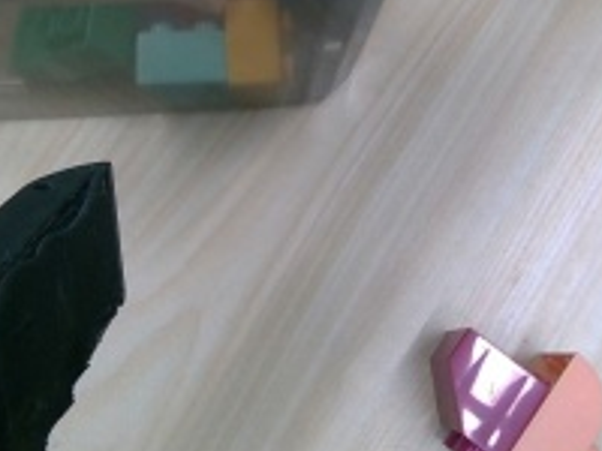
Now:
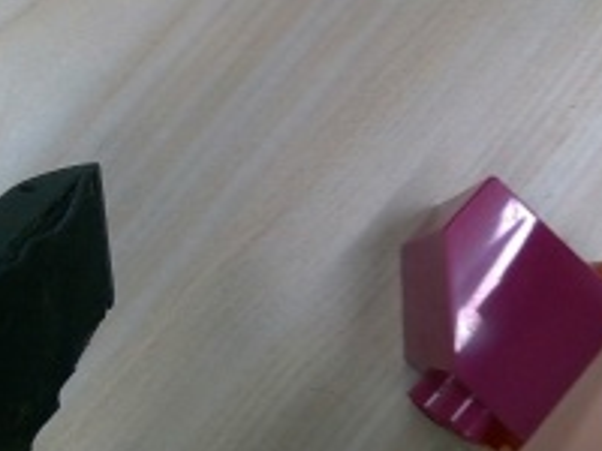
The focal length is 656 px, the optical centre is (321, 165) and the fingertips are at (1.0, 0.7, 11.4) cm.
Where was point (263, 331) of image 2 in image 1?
[359, 414]
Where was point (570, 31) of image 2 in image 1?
[514, 212]
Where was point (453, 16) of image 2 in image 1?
[443, 213]
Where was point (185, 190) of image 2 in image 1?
[305, 341]
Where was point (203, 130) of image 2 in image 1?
[310, 304]
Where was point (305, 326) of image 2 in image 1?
[382, 410]
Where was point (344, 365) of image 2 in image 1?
[407, 430]
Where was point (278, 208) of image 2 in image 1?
[359, 344]
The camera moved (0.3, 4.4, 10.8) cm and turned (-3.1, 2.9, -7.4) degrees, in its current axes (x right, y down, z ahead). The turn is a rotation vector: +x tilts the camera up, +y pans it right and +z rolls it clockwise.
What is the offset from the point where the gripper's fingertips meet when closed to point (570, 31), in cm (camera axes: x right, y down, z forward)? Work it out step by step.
Same point in image 1: (514, 212)
Lens distortion: small
With the camera's turn undone = (514, 212) rotated by (3.1, -2.9, 7.4) degrees = (473, 198)
Parallax in y = 198 − 31 = 167 px
Pixels from centre = 198 − 165 = 33 px
Depth = (focal length × move down − pixels from centre × move ahead) / parallax = (656 × 4.4 − 33 × 10.8) / 167 = (2886.4 − 356.4) / 167 = 2530 / 167 = 15.1 cm
Right of the camera = (x − centre x) × depth / focal length = (570 − 321) × 15.1 / 656 = 5.7 cm
Down from the camera = (y − centre y) × depth / focal length = (31 − 165) × 15.1 / 656 = -3.1 cm
From the fingertips = (right, down, depth) − fingertips = (5.7, -3.1, 15.1) − (1.0, 0.7, 11.4) = (4.7, -3.8, 3.7) cm
Between the fingers? no
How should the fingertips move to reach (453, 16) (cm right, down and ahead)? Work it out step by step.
Same point in image 1: (443, 213)
Lens distortion: small
With the camera's turn undone = (443, 213) rotated by (3.1, -2.9, 7.4) degrees = (404, 190)
Parallax in y = 190 − 16 = 174 px
Pixels from centre = 190 − 165 = 25 px
Depth = (focal length × move down − pixels from centre × move ahead) / parallax = (656 × 4.4 − 25 × 10.8) / 174 = (2886.4 − 270) / 174 = 2616.4 / 174 = 15.0 cm
Right of the camera = (x − centre x) × depth / focal length = (453 − 321) × 15.0 / 656 = 3.0 cm
Down from the camera = (y − centre y) × depth / focal length = (16 − 165) × 15.0 / 656 = -3.4 cm
From the fingertips = (right, down, depth) − fingertips = (3.0, -3.4, 15.0) − (1.0, 0.7, 11.4) = (2.0, -4.1, 3.6) cm
Between the fingers? no
